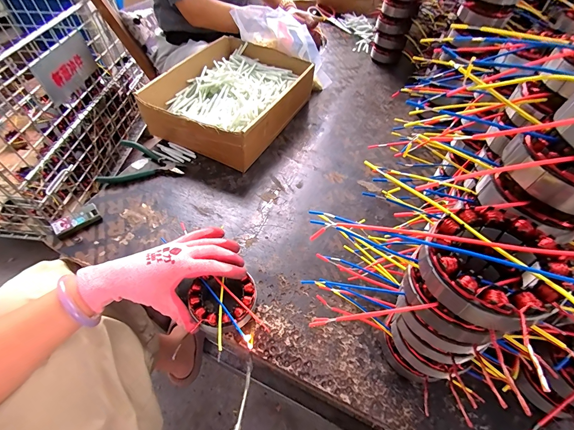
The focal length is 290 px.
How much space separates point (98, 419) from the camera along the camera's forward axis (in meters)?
0.354

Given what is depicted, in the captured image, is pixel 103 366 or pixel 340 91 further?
pixel 340 91

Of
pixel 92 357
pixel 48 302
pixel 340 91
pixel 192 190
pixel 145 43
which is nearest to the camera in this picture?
pixel 48 302

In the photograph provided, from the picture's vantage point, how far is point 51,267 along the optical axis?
0.396 m

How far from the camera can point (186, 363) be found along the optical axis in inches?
26.93

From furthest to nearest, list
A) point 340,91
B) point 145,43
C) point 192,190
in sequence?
point 145,43, point 340,91, point 192,190

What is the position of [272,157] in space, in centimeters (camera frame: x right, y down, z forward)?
(-3.0, -11.6, 58.8)

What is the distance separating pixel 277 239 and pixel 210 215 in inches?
4.82

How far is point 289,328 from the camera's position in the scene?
382 millimetres

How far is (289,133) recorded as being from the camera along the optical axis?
0.645 metres

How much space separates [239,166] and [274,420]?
0.684 meters

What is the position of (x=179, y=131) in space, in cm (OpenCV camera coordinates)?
(-20.6, -15.9, 55.5)

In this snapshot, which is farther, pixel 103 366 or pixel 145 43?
pixel 145 43

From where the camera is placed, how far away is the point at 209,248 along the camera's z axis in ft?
1.232

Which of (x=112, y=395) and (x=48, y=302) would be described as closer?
(x=48, y=302)

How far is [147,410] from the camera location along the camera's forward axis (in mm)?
424

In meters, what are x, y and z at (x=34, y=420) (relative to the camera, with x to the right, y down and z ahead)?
(-0.293, 0.238, 0.323)

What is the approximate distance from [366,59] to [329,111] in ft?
0.997

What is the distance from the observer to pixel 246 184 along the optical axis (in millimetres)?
541

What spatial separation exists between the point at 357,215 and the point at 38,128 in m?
1.225

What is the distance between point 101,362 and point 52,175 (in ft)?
2.486

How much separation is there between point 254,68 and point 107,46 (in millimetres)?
765

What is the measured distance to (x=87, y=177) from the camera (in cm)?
103.4
